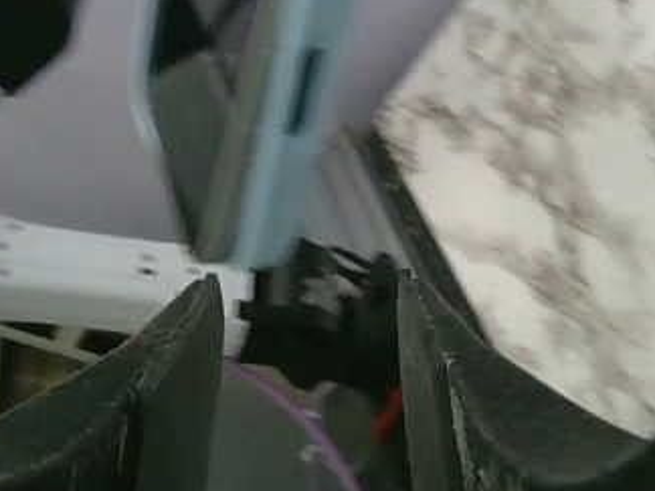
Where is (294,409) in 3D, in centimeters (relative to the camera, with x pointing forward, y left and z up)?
(69.8, 2.9, -14.1)

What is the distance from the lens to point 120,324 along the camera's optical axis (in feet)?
1.698

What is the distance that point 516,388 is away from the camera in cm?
9.2

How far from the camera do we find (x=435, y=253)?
2.057 feet

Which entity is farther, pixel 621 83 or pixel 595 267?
pixel 621 83

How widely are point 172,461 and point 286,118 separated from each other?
0.238 ft

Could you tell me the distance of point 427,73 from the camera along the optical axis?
2.388 feet

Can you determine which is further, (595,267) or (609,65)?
(609,65)

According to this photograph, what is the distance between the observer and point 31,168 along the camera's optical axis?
0.775 meters

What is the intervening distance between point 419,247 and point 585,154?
16.5cm

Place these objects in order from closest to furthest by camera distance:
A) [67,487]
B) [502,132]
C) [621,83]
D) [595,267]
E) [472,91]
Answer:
[67,487], [595,267], [621,83], [502,132], [472,91]

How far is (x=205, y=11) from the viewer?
17.1cm

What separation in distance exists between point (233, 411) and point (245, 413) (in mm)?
25

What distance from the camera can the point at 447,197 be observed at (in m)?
0.638

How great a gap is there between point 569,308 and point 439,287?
0.425 feet

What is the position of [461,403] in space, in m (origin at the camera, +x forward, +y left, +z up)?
(0.088, -0.015, -0.017)

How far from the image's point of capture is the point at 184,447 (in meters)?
0.114

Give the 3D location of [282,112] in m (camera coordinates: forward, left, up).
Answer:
(0.153, 0.009, 0.026)

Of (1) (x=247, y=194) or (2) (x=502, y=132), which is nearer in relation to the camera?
(1) (x=247, y=194)

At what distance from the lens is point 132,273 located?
1.671 ft

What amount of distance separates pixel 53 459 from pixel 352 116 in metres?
0.761

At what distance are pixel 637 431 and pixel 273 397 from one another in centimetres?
38.0

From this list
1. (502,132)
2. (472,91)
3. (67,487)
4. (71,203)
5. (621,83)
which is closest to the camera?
(67,487)
